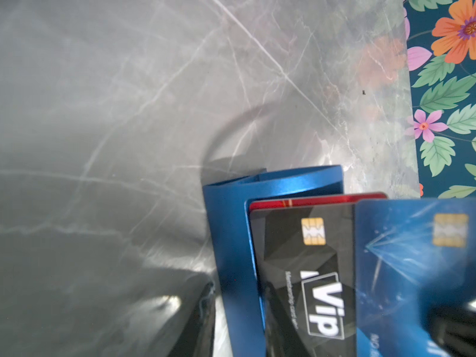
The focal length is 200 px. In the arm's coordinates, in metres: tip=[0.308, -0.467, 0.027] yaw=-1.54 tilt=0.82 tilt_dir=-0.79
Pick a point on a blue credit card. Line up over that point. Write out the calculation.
Blue credit card: pixel (442, 252)
Spot straight below the gripper: (244, 291)
Offset right in the picture: about 0.032 m
Offset up in the picture: about 0.025 m
Picture right, in the arm's axes = (cos(yaw), sin(yaw)) = (cos(-1.54), sin(-1.54)) = (0.031, -1.000)
Picture up, in the arm's axes = (-sin(yaw), cos(yaw)) = (1.000, 0.031)
Move = offset right * picture right + offset up * picture up = 0.032 * (0.031, -1.000) + 0.025 * (1.000, 0.031) = (0.026, -0.031) m
Target = tip + move = (0.308, -0.467) + (0.026, -0.031) = (0.334, -0.498) m
Distance to move = sqrt(0.026^2 + (-0.031)^2) = 0.040 m
Lined up before moving (within 0.02 m)? 0.040 >= 0.02, so no
